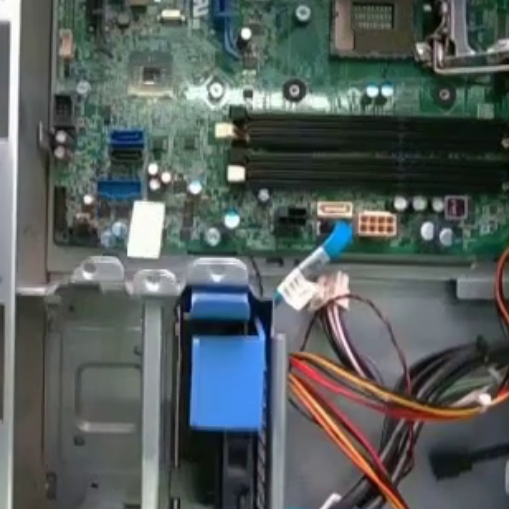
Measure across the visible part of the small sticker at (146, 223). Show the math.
True size ≈ 2.5 cm
Edge pixels: (142, 258), (149, 200)
Size in pixels = √((149 − 142)² + (258 − 200)²) = 58 px
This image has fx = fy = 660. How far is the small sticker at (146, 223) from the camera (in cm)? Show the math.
Distance = focal length × true size / size in pixels = 660 × 2.5 / 58 = 28.4 cm
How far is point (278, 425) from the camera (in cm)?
19.6
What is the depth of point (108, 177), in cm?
32.5
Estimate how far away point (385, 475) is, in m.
0.268
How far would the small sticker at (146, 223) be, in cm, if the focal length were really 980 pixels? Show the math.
Distance = focal length × true size / size in pixels = 980 × 2.5 / 58 = 42.2 cm
